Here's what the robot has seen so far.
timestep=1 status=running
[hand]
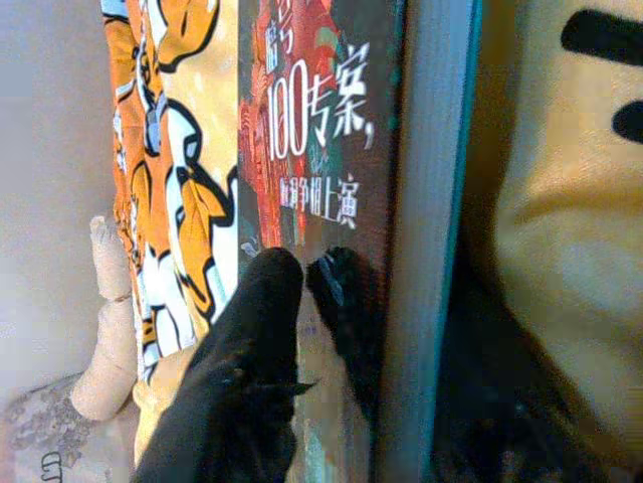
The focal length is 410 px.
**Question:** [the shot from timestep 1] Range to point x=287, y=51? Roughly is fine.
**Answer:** 11 cm

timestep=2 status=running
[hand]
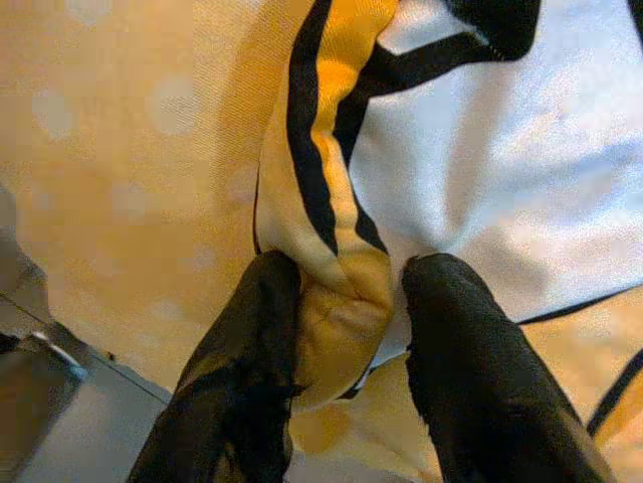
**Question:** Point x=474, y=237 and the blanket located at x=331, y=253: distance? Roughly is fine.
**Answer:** 3 cm

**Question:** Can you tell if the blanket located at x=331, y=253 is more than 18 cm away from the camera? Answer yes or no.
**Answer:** no

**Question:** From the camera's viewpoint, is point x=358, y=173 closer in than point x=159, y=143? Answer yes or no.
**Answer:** yes

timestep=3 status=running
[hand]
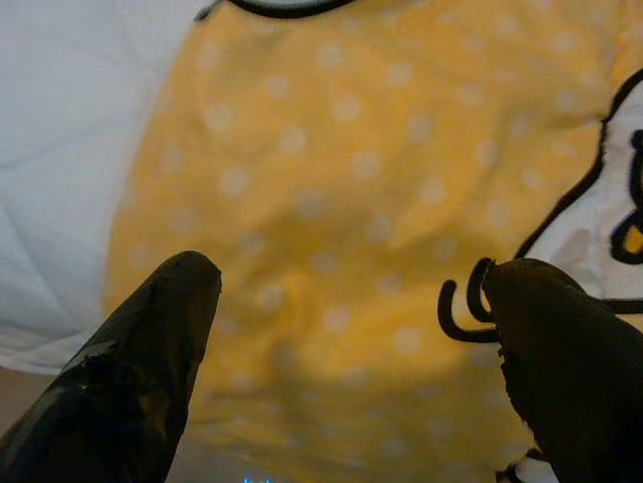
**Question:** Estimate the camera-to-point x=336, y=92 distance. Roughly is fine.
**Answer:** 17 cm

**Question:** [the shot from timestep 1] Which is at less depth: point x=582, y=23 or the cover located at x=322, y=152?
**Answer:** point x=582, y=23

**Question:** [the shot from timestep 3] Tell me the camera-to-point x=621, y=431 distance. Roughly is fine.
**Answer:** 6 cm

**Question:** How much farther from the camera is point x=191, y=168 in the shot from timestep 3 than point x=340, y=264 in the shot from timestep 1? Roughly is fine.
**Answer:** 9 cm

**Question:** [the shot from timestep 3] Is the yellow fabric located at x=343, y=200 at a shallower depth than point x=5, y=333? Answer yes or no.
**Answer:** yes

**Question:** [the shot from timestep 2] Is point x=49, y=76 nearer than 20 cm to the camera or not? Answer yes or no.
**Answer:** yes

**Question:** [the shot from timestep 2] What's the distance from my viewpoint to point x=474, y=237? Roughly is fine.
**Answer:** 9 cm

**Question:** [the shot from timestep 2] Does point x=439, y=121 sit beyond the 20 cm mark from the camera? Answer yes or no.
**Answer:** no

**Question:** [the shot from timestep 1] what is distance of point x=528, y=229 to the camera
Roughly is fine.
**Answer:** 7 cm

